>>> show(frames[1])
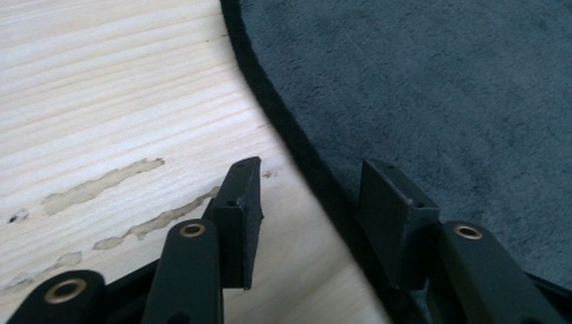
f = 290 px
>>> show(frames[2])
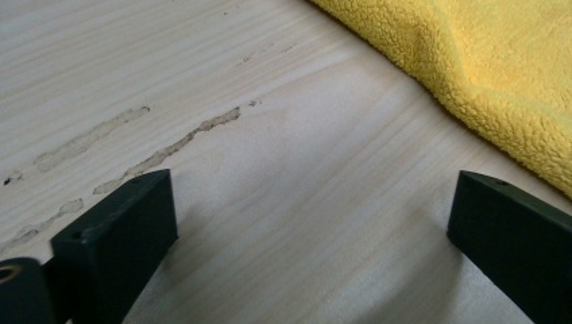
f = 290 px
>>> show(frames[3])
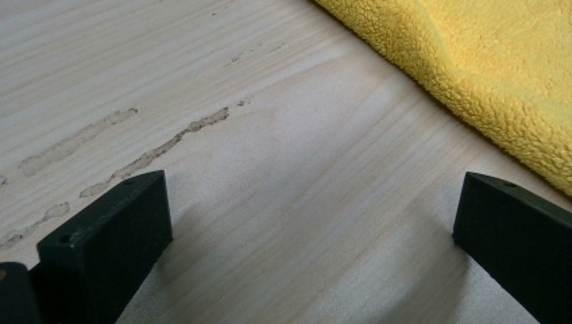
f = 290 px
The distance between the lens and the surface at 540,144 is 4.1 in.
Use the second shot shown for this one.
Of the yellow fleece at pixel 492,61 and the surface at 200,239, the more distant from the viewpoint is the yellow fleece at pixel 492,61.
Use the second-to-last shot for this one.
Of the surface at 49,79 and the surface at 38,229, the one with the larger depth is the surface at 49,79.
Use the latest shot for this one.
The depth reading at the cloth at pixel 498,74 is 4.6 in.
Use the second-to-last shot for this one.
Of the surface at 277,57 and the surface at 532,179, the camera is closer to the surface at 532,179.
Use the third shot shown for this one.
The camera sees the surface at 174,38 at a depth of 5.4 in.
